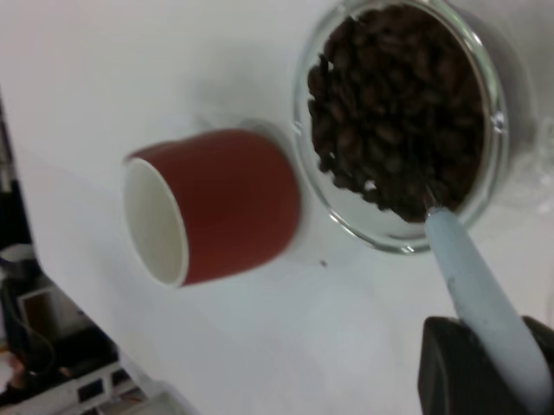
The surface at [338, 227] vs the beans at [398, 104], which is nearer the lens? The beans at [398, 104]
Let me know the depth of the surface at [285, 112]. Approximately 329 mm
Tell me which of the surface at [525, 188] and the surface at [484, 372] is more distant from the lens. The surface at [525, 188]
Say the depth of the surface at [35, 76]. Approximately 661 mm
Checking: how far is the surface at [472, 394] from my camera right now? Approximately 90 mm
